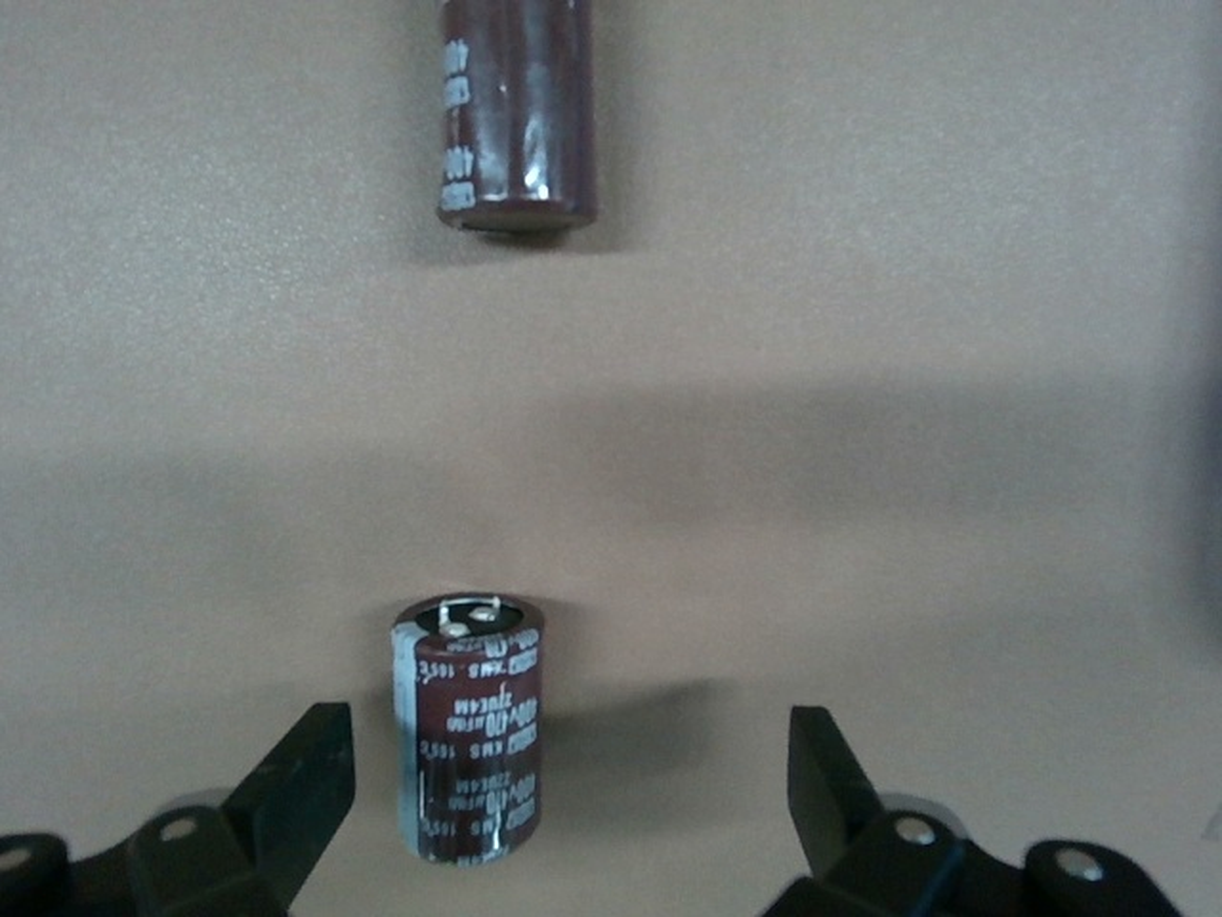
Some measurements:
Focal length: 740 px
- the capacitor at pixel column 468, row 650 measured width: 2.6 cm.
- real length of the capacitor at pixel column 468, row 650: 5.2 cm.
